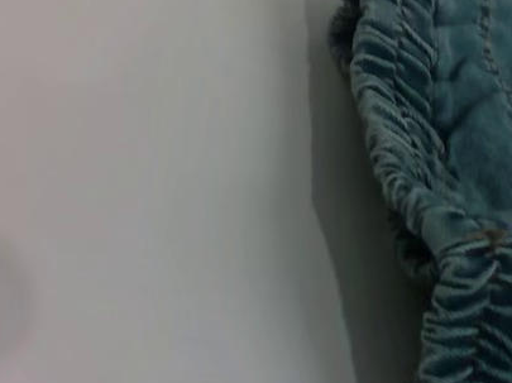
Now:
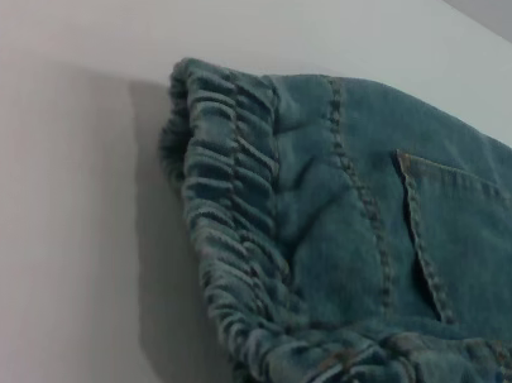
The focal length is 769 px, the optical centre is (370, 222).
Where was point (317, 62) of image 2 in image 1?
out of view
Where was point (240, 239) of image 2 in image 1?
[402, 114]
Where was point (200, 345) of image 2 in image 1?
[361, 212]
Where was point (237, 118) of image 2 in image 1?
[402, 3]
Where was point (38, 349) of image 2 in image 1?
[231, 189]
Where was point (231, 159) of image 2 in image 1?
[396, 42]
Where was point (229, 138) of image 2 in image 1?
[395, 21]
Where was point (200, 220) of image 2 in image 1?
[366, 92]
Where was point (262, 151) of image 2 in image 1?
[423, 38]
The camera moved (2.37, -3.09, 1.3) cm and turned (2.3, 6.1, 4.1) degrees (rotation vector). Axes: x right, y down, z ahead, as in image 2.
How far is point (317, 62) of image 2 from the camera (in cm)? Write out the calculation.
Match in image 1: out of view, so can't triangulate
Depth ≈ 39.2 cm
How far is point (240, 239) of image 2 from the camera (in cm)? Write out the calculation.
Match in image 1: (402, 114)
Lens distortion: small
With the camera's turn undone = (402, 114) rotated by (-2.3, -6.1, -4.1) degrees = (313, 146)
Shift in y = 146 - 239 = -93 px
Pixels from centre = 146 - 222 = -76 px
Depth = (focal length · move down - pixels from centre · move ahead) / shift = (769 · (-3.09) - (-76) · 1.3) / (-93) = (-2376.21 - (-98.8)) / (-93) = -2277.41 / (-93) = 24.5 cm
